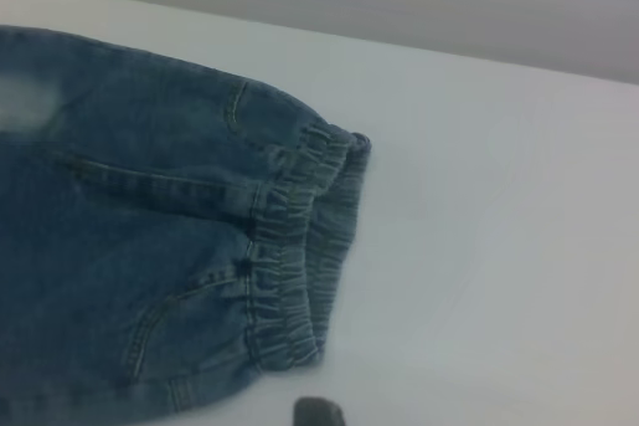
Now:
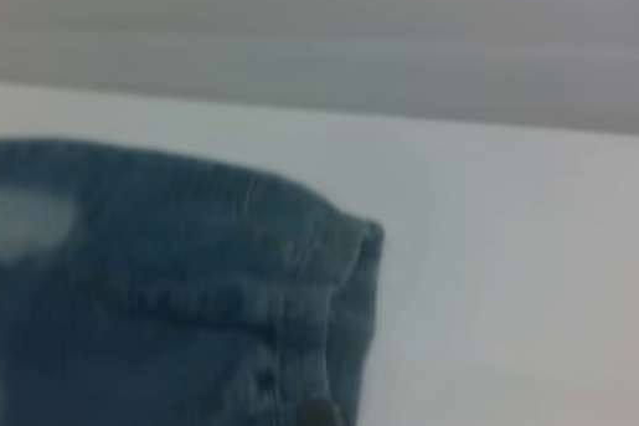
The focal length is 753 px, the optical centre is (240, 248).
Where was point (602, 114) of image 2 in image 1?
[588, 67]
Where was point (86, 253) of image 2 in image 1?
[67, 137]
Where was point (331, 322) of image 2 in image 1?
[312, 220]
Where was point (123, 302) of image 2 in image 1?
[102, 184]
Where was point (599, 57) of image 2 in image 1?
[592, 6]
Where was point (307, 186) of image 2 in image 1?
[296, 97]
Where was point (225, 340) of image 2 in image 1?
[204, 227]
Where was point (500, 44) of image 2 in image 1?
out of view
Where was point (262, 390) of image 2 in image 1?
[238, 275]
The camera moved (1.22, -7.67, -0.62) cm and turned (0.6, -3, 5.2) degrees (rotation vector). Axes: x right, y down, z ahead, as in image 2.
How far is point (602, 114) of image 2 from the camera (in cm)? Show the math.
Match in image 1: (588, 67)
Lens distortion: small
Corrected for the turn = (588, 67) rotated by (-0.6, 3, -5.2) degrees = (618, 38)
Parallax in y = 38 - 114 = -76 px
Pixels from centre = 38 - 248 = -210 px
Depth = (focal length * move down - pixels from centre * move ahead) / parallax = (753 * (-7.67) - (-210) * (-0.62)) / (-76) = (-5775.51 - 130.2) / (-76) = -5905.71 / (-76) = 77.7 cm
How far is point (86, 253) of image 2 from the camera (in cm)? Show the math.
Match in image 1: (67, 137)
Lens distortion: small
Corrected for the turn = (67, 137) rotated by (-0.6, 3, -5.2) degrees = (99, 160)
Parallax in y = 160 - 253 = -93 px
Pixels from centre = 160 - 248 = -88 px
Depth = (focal length * move down - pixels from centre * move ahead) / parallax = (753 * (-7.67) - (-88) * (-0.62)) / (-93) = (-5775.51 - 54.56) / (-93) = -5830.07 / (-93) = 62.7 cm
